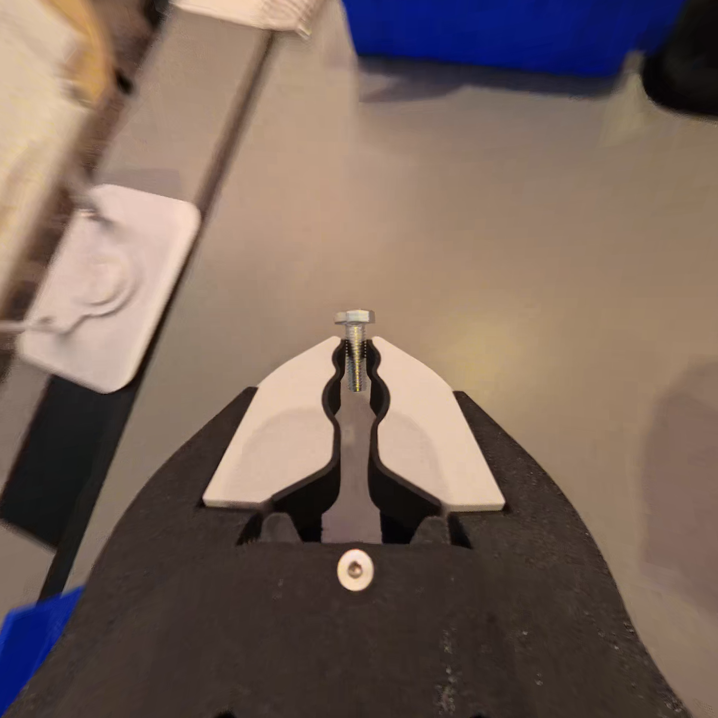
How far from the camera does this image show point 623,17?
23.7cm

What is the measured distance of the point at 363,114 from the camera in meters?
0.327

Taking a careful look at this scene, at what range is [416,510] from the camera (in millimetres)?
67

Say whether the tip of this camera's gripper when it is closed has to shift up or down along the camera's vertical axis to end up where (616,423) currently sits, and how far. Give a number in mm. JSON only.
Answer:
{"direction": "down", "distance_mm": 59}

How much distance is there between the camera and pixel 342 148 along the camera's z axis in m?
0.324

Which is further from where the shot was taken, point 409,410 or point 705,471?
point 705,471

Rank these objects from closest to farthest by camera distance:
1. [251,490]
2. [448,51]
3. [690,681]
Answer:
[251,490] → [690,681] → [448,51]

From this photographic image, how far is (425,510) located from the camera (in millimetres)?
65

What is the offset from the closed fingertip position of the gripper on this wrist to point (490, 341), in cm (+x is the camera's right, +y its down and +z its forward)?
(11.7, -0.7, 12.1)

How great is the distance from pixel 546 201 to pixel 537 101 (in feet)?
0.354

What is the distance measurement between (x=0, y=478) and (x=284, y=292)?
14.72 inches

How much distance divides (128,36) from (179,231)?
5.449 feet

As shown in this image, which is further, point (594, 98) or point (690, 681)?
point (594, 98)

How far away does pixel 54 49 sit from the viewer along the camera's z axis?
7.95 inches

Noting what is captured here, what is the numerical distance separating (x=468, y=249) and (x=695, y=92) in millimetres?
220

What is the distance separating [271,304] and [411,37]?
0.994 ft

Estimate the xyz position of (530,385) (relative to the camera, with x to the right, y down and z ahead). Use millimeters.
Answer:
(144, 22, 254)

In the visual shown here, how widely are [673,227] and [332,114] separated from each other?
345 mm

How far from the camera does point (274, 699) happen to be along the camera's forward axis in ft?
0.122

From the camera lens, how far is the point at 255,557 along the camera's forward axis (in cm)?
5.0

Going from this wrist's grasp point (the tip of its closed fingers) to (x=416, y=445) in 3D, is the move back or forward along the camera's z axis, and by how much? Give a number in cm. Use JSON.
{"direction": "back", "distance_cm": 6.8}

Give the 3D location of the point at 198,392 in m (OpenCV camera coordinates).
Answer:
(-0.163, 0.034, 0.305)

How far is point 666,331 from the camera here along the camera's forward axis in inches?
9.56

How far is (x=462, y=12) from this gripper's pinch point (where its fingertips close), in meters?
0.338

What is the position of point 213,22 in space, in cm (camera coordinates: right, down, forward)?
(-18.8, -43.5, 39.0)

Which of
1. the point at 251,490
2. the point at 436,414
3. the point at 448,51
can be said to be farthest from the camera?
the point at 448,51

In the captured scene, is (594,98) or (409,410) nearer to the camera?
(409,410)
